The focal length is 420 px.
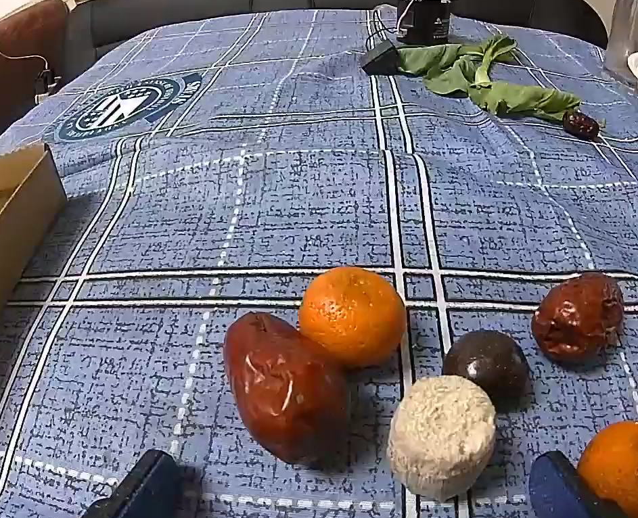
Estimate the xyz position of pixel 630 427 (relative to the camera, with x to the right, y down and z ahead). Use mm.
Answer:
(85, 42, 83)

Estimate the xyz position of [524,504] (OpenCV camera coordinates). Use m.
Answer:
(0.057, 0.066, 0.090)

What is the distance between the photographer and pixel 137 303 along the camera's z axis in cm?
15.5

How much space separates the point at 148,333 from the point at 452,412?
0.364 feet

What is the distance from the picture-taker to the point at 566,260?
0.504 feet

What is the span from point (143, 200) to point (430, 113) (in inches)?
7.07

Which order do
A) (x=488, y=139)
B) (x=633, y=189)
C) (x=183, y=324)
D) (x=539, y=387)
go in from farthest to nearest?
(x=488, y=139) → (x=633, y=189) → (x=183, y=324) → (x=539, y=387)

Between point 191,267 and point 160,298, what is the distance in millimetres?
19

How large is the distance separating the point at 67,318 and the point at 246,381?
0.104 meters

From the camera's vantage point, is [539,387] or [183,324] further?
[183,324]

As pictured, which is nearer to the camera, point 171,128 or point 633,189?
point 633,189

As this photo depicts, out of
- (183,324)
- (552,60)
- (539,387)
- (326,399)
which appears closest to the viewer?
(326,399)

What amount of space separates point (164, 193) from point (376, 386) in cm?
15.0

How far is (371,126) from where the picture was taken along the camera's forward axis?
0.242m

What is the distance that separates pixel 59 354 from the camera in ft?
0.457

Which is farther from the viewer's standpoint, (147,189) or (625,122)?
(625,122)

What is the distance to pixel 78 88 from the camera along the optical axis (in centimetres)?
40.3

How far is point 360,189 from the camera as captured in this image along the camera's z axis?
187mm

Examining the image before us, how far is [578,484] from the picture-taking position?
72 mm

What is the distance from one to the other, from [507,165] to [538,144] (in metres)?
0.040

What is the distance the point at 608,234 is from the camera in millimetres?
170

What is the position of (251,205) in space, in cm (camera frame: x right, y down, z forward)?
(-3.1, -2.5, 19.1)

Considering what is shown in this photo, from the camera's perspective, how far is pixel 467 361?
108mm
